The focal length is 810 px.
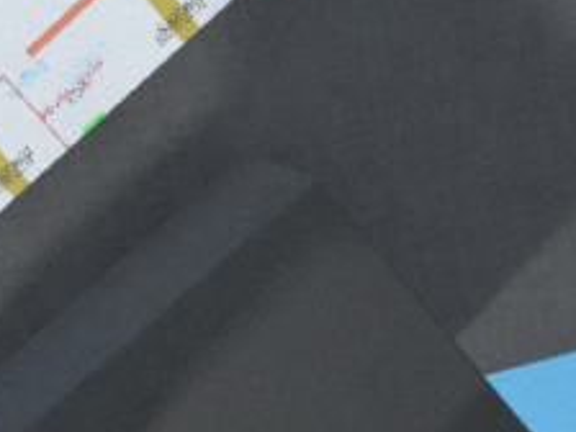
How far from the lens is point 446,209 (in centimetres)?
25.6

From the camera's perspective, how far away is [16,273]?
22.8 cm

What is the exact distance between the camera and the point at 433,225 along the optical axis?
256mm

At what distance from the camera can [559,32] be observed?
257mm

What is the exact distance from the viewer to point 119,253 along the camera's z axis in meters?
0.234

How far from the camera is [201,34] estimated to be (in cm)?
23.1
